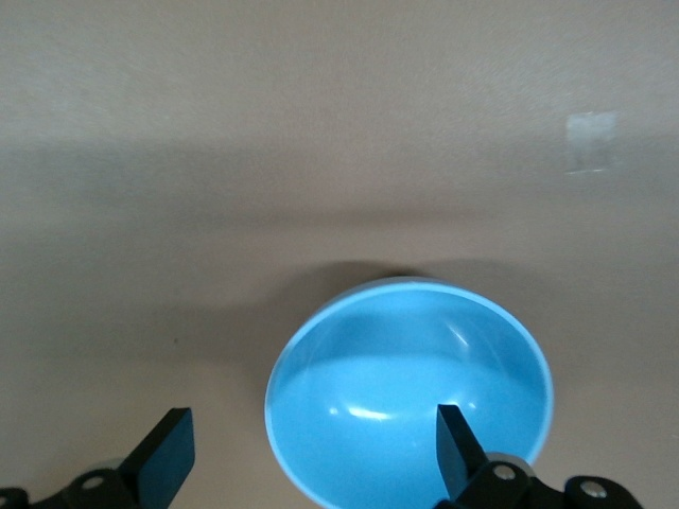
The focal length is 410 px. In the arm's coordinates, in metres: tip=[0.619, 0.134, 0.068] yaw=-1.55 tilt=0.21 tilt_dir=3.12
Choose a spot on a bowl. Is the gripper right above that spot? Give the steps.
Bowl: at (408, 392)
Spot straight below the gripper: (324, 342)
Error right in the picture ≈ 0.048 m
Error up in the picture ≈ -0.039 m
Picture right, in the arm's axes = (cos(yaw), sin(yaw)) = (cos(-1.55), sin(-1.55)) = (0.021, -1.000)
Picture up, in the arm's axes = (-sin(yaw), cos(yaw)) = (1.000, 0.021)
Move = error right × picture right + error up × picture up = 0.048 × (0.021, -1.000) + (-0.039) × (1.000, 0.021) = (-0.038, -0.049) m
Goal = tip + move = (0.619, 0.134) + (-0.038, -0.049) = (0.581, 0.085) m
Distance to move = √((-0.038)² + (-0.049)²) = 0.062 m
Lined up (within 0.02 m)? 0.062 ≥ 0.02, so no
